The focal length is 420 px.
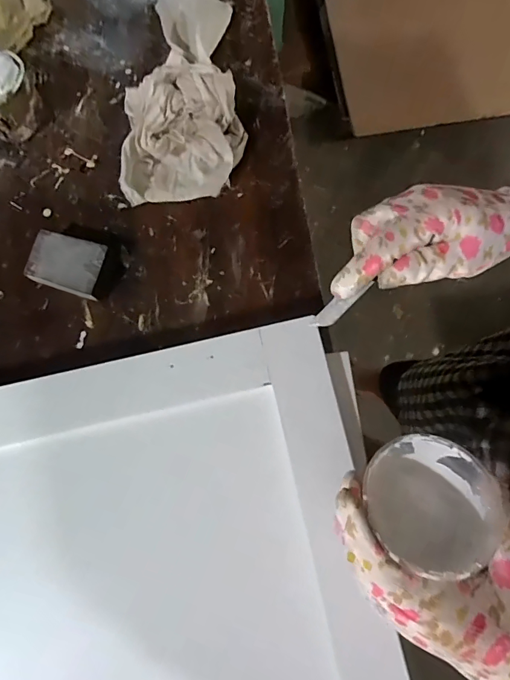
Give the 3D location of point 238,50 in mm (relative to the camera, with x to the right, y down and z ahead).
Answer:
(-18, -308, 450)

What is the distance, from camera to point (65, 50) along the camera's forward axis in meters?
0.461

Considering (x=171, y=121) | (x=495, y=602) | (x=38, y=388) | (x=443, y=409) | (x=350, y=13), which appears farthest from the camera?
(x=350, y=13)

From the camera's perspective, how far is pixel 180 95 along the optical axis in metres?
0.389

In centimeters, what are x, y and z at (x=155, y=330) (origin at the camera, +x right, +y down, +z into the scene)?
(-9.1, -0.9, 39.2)

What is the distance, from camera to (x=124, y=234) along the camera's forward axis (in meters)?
0.416

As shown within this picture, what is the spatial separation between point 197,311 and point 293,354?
117 mm

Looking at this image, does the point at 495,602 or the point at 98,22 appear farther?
the point at 98,22

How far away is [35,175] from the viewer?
1.418 feet

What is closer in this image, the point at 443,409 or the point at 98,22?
the point at 98,22

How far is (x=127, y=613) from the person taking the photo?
0.998 ft

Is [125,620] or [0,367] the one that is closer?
[125,620]

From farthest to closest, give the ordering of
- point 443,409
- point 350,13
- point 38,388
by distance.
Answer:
point 350,13, point 443,409, point 38,388

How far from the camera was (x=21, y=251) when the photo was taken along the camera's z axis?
0.412 m

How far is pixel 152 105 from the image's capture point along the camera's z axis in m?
0.389

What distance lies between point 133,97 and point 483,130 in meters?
1.151

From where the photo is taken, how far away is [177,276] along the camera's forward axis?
0.405 metres

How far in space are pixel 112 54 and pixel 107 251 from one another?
237 millimetres

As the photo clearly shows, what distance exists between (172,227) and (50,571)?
0.302 m

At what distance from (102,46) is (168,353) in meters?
0.368

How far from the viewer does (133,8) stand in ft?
1.544

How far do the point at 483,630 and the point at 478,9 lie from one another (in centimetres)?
164.3

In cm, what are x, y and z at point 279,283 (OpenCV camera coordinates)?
(2.3, -5.4, 39.8)
